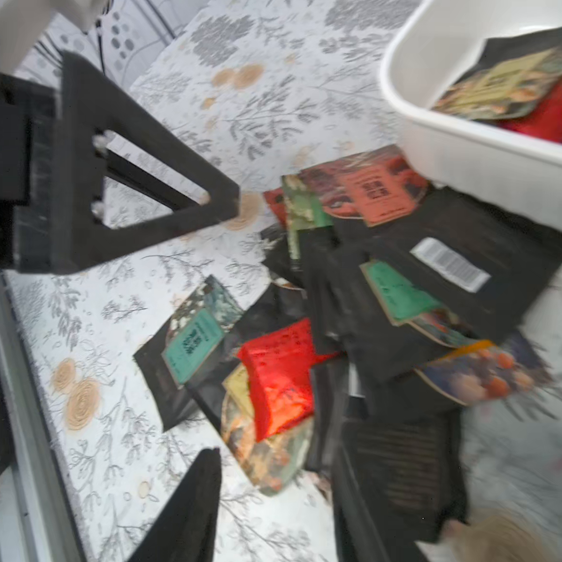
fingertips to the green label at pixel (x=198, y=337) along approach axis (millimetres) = 134
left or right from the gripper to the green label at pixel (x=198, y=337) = left
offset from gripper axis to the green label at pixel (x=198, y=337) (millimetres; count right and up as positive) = -59, -55
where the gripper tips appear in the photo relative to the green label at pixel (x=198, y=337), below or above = below
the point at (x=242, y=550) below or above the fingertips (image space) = below
